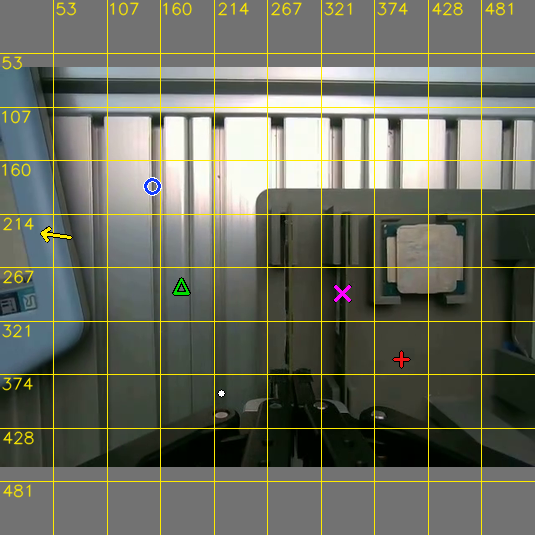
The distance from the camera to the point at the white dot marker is 22.6 centimetres.
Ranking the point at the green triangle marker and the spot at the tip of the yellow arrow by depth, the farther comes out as the point at the green triangle marker.
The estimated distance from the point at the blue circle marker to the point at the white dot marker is 15.1 centimetres.
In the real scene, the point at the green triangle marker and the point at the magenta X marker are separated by 10.6 centimetres, point to point.
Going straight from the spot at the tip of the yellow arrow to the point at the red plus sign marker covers 23.6 centimetres.
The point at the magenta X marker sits 19.8 centimetres from the camera.
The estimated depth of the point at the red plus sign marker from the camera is 22.1 centimetres.
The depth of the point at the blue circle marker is 22.3 centimetres.
